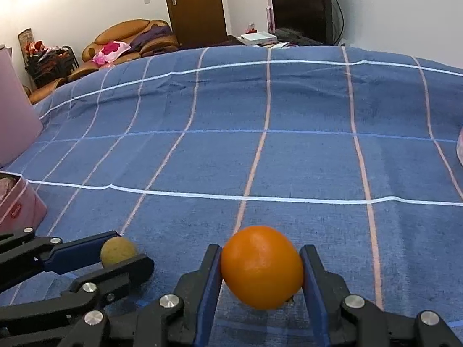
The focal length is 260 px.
1. The blue checked cloth at <156, 151> would end up on which side, right or left, if the picture were turned through 180°?
right
2. Rotate the picture 90 degrees clockwise: which edge, bottom or top, is the blue checked cloth at <156, 151> now closer to?
top
